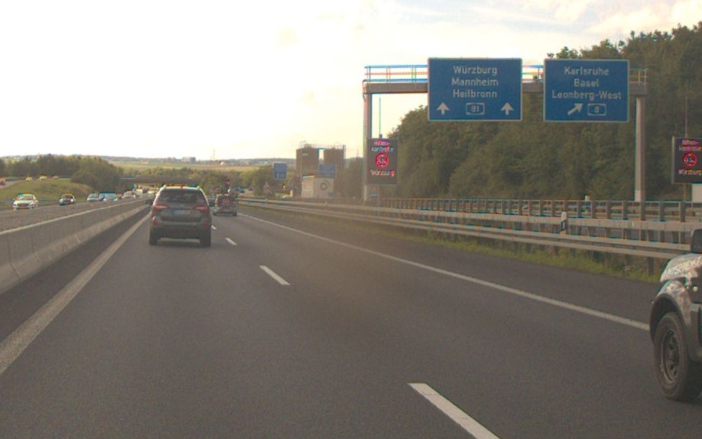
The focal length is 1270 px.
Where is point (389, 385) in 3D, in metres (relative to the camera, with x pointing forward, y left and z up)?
(10.55, -0.30, -1.30)

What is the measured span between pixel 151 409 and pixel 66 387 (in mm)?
1257

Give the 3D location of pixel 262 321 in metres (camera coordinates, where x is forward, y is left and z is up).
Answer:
(15.64, 1.09, -1.20)

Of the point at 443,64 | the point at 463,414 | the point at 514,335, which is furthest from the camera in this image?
the point at 443,64

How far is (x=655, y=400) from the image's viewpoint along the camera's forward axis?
10015 mm

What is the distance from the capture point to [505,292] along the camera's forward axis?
836 inches

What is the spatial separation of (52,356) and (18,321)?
3.19m

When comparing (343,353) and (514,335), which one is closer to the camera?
(343,353)

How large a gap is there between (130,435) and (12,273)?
12.4 meters

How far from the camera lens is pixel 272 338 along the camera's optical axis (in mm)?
13681

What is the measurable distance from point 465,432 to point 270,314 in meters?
8.21

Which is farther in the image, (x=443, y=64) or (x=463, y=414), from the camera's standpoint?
(x=443, y=64)

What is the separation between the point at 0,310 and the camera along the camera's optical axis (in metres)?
15.7

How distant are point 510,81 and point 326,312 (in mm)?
59736

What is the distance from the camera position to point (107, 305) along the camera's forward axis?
1698 centimetres

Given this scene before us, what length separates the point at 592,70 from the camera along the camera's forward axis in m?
75.8

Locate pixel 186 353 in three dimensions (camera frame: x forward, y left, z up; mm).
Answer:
(12086, 1581, -1233)

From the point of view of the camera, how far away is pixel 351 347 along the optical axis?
42.4ft

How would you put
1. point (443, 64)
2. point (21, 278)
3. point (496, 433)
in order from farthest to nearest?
point (443, 64), point (21, 278), point (496, 433)

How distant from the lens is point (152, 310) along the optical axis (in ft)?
54.4

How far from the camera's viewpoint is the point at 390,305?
18342 mm

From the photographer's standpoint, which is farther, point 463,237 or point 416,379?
point 463,237

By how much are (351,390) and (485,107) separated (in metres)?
65.6
